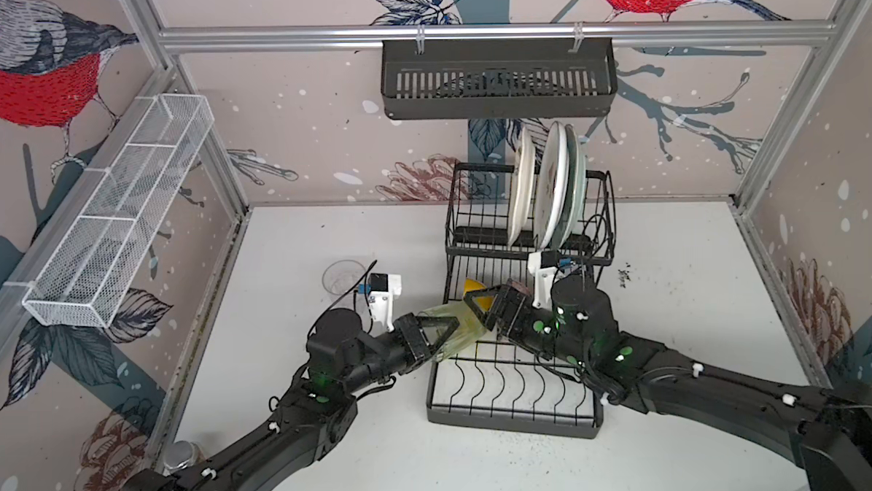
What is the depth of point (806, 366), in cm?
99.7
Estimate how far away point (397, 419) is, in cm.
90.1
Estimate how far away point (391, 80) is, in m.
0.954
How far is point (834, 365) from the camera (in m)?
0.979
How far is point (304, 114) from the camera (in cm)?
109.4
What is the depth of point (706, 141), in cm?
115.9
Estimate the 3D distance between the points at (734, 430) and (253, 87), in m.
0.998
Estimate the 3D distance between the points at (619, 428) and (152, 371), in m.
0.828
